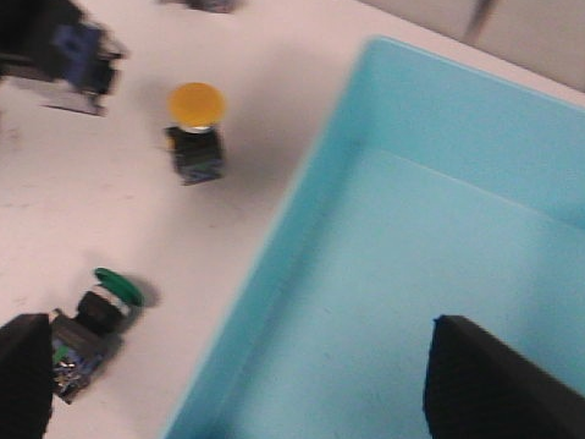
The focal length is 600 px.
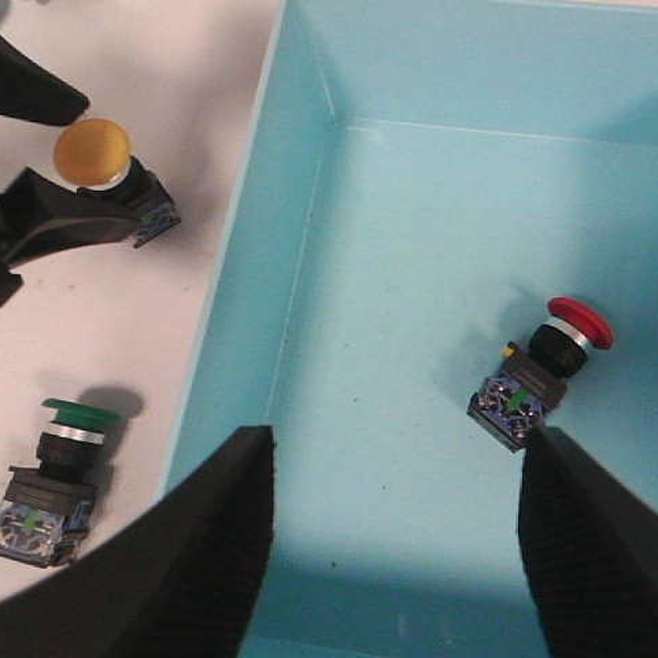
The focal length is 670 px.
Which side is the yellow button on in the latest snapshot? Left
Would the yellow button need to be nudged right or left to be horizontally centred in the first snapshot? Right
